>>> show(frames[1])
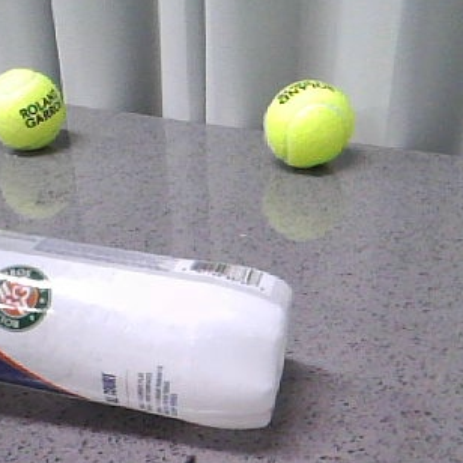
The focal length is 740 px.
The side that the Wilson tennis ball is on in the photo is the right.
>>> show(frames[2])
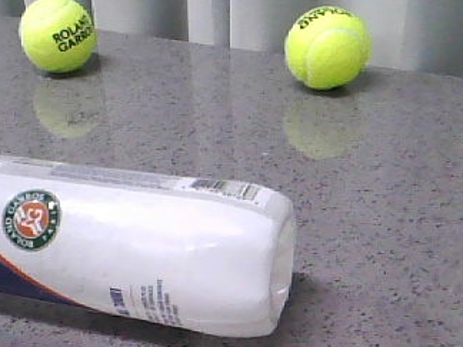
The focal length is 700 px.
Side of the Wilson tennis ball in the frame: right.
